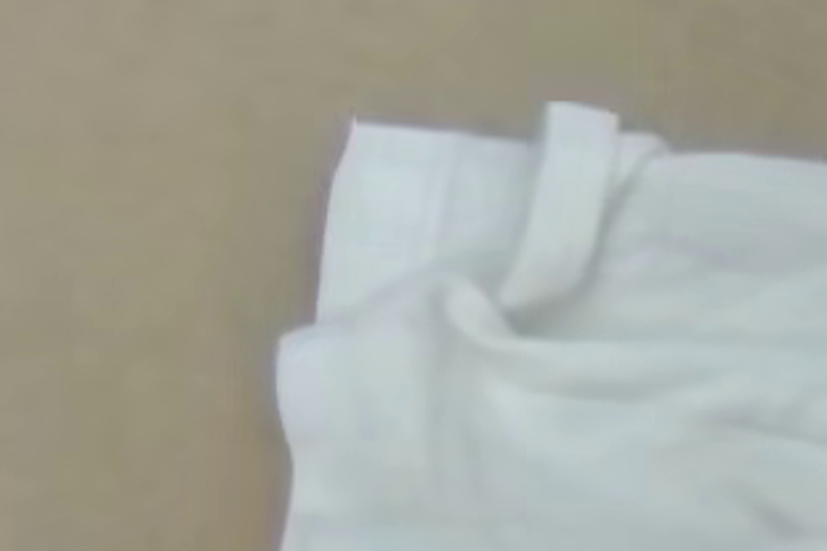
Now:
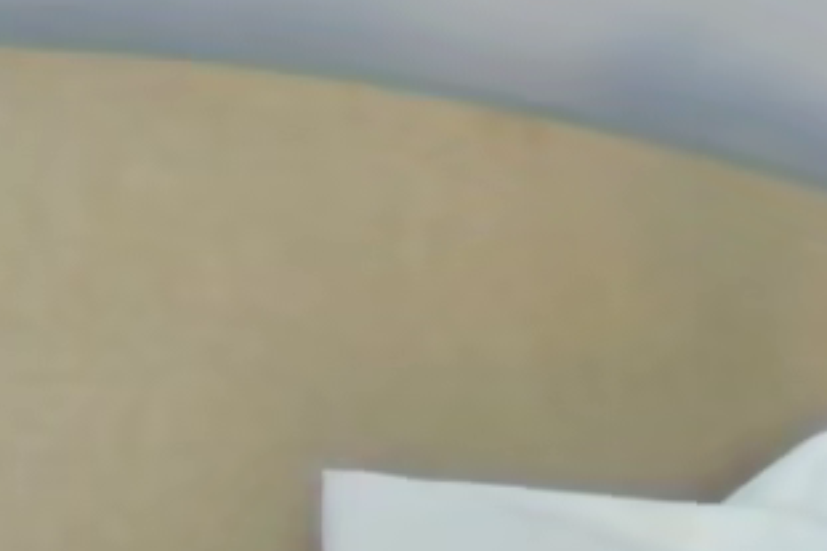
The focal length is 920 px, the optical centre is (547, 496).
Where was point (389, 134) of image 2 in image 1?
out of view
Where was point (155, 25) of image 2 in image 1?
out of view
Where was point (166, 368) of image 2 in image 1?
out of view
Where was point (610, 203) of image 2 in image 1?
out of view
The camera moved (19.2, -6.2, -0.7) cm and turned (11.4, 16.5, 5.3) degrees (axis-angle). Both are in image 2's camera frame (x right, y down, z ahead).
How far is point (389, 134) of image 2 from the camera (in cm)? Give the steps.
Same point in image 1: out of view, so can't triangulate
Estimated depth ~ 42.6 cm
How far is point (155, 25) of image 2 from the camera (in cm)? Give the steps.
Same point in image 1: out of view, so can't triangulate
Estimated depth ~ 38.5 cm
